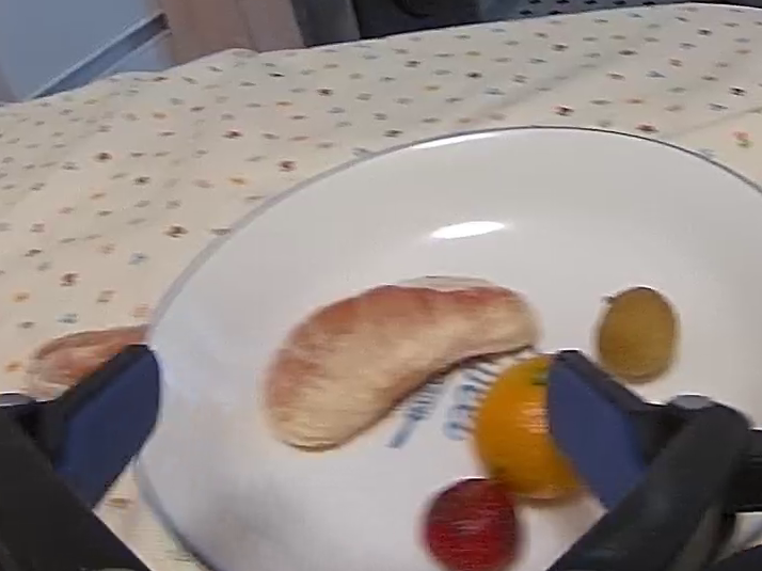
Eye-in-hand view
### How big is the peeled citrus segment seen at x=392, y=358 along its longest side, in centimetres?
around 8.6 cm

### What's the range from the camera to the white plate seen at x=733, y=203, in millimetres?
Roughly 238 mm.

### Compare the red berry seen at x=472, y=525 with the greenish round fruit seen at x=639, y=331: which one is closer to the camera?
The red berry is nearer.

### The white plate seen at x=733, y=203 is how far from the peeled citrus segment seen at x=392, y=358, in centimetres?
approx 12.1 cm

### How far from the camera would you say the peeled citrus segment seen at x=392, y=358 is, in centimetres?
Approximately 23.9 cm.

